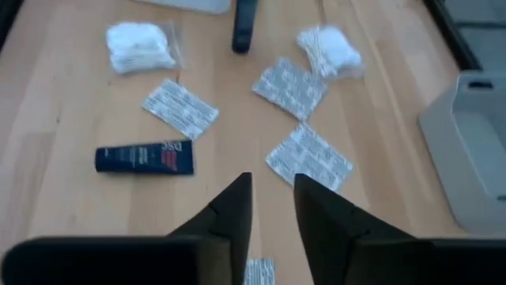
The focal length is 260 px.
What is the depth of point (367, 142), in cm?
35.7
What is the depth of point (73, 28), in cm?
37.6
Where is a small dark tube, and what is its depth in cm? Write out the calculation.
Pixel: (164, 157)
Edge pixels: (144, 144), (144, 172)
Size in pixels = 172 - 144 = 28 px
True size ≈ 3.2 cm
Distance = focal length × true size / size in pixels = 260 × 3.2 / 28 = 29.7 cm
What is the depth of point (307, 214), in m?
0.088
